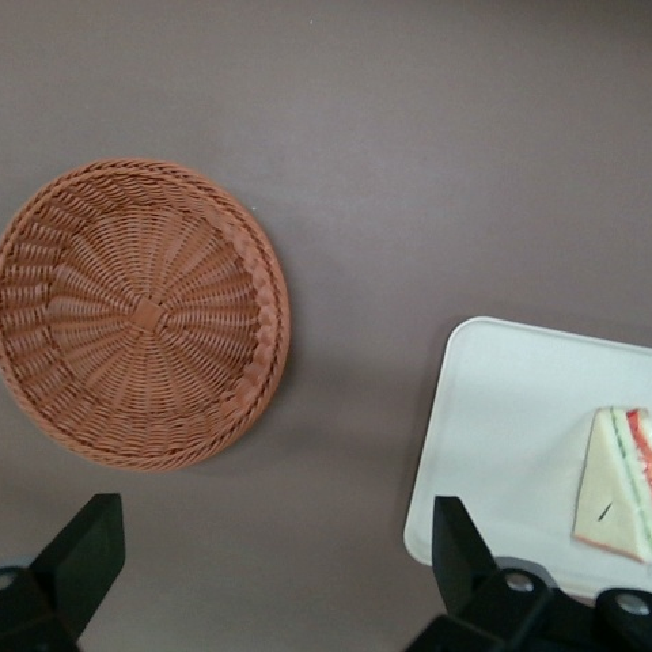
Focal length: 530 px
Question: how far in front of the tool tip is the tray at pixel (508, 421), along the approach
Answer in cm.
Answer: 35.7 cm.

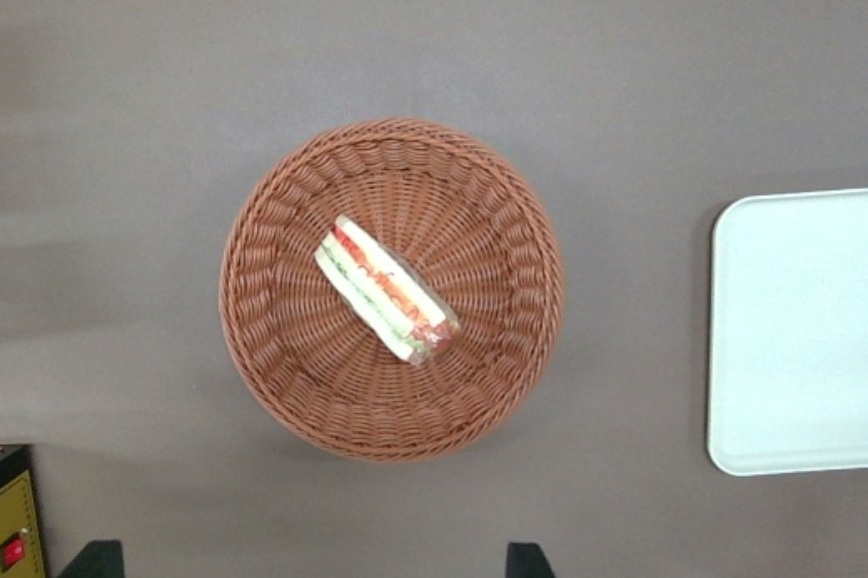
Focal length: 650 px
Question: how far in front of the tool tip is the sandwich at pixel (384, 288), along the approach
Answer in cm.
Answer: 35.6 cm.

